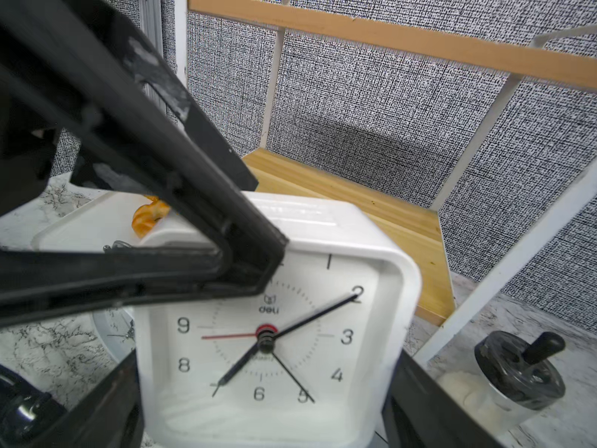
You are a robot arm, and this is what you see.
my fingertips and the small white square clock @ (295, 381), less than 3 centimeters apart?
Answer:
yep
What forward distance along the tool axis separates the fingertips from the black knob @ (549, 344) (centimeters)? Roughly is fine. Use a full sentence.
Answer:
The forward distance from the fingertips along the approach axis to the black knob @ (549, 344) is 10 centimeters.
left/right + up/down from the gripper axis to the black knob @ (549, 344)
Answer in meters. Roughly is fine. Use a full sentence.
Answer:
Aligning the claw with the black knob @ (549, 344) in the gripper frame takes 0.27 meters to the right and 0.12 meters down.
